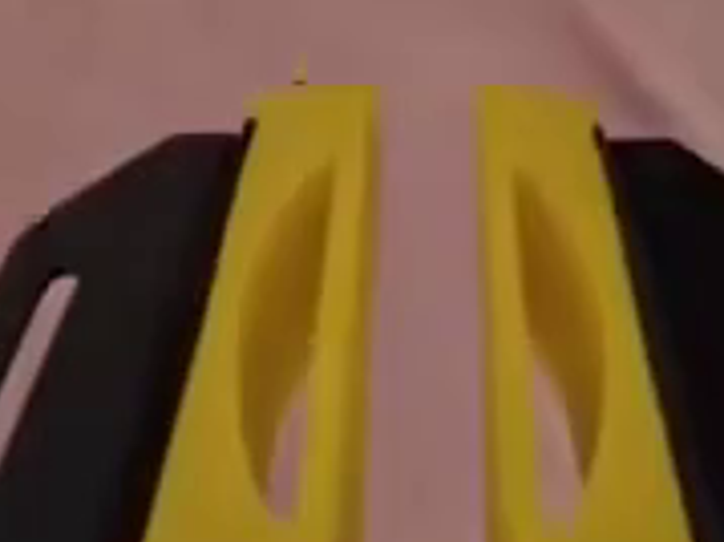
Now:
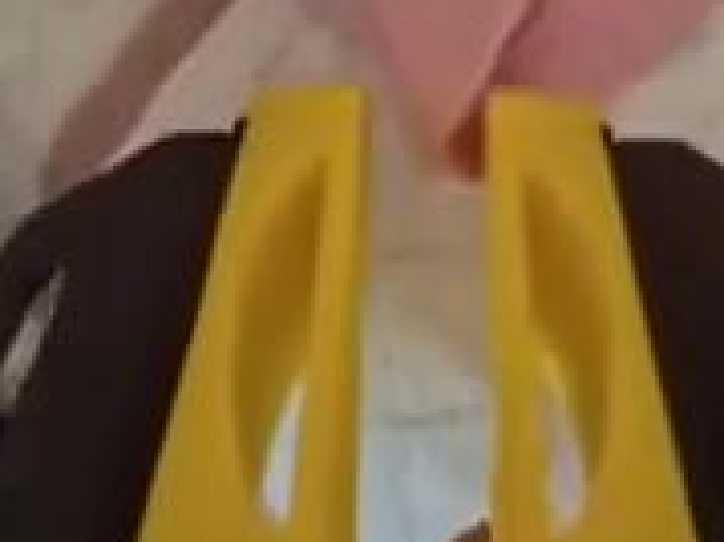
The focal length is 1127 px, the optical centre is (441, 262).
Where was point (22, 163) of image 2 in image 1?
out of view
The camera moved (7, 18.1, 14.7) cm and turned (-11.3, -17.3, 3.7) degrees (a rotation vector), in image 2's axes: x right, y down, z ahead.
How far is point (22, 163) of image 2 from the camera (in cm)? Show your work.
Same point in image 1: out of view, so can't triangulate
Depth ~ 18.8 cm
